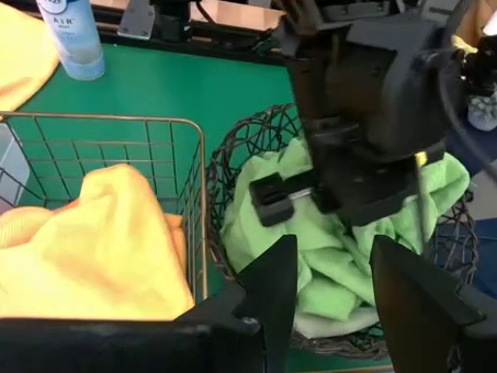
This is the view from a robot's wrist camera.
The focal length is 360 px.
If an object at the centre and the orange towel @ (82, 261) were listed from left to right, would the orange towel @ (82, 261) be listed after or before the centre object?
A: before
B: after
A

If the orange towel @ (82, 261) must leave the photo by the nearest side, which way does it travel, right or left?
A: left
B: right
A

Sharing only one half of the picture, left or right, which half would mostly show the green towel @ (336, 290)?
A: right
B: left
A

